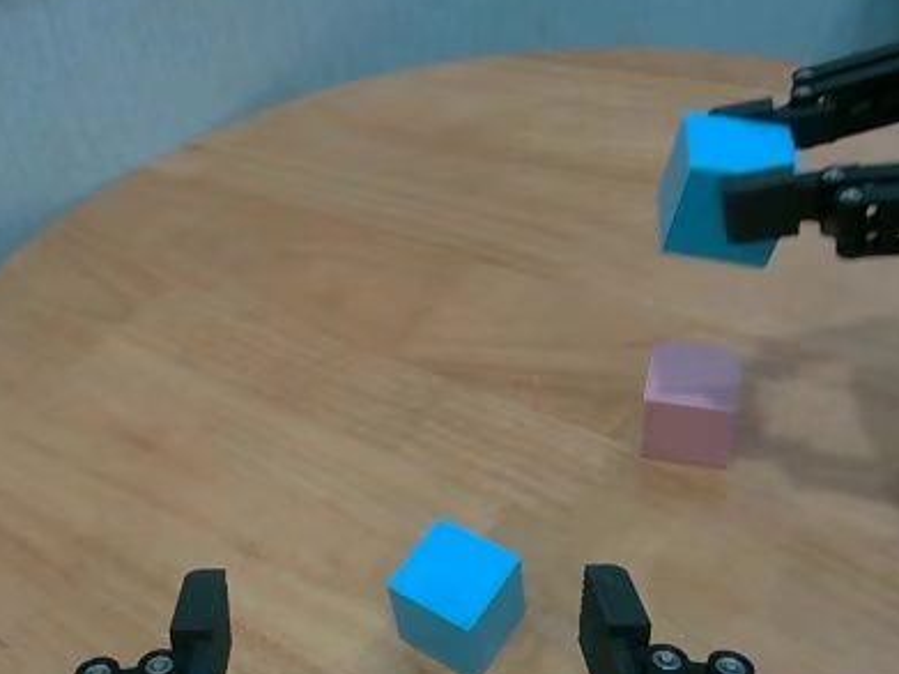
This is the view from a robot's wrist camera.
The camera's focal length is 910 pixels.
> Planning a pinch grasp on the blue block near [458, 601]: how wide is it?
4.0 centimetres
